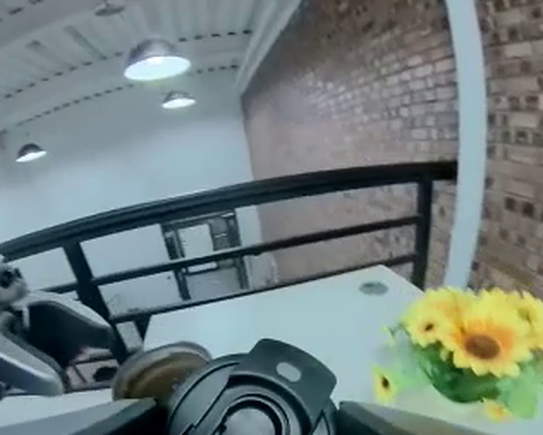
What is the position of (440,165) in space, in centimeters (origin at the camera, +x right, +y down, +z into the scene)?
(70.1, -23.9, 101.4)

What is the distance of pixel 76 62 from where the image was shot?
3052 mm

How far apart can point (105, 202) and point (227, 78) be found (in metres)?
3.482

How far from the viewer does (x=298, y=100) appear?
103.34 inches

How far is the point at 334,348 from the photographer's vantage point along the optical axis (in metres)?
0.382

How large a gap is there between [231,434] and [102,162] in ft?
18.962

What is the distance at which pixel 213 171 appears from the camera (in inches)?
215.71

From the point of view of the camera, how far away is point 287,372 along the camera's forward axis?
0.323 ft

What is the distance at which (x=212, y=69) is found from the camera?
190.58 inches

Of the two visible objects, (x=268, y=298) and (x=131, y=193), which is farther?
(x=131, y=193)

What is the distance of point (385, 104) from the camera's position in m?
1.423

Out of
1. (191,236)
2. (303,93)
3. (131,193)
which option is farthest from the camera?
(191,236)

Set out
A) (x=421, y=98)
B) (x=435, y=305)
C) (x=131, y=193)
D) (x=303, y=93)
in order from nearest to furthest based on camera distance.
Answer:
(x=435, y=305) < (x=421, y=98) < (x=303, y=93) < (x=131, y=193)

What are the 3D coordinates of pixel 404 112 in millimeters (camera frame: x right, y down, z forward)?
(685, -563, 1294)

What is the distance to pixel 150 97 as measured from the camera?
469.9 centimetres

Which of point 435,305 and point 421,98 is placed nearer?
point 435,305

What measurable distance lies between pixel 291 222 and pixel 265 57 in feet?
7.330

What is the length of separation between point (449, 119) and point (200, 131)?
4.906m

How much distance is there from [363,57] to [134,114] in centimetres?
460.5

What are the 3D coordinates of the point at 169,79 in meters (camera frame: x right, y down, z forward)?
(-1.889, -2.719, 4.709)

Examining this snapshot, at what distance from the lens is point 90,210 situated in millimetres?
4677

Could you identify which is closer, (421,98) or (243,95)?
(421,98)

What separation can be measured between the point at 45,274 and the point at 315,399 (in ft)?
18.679
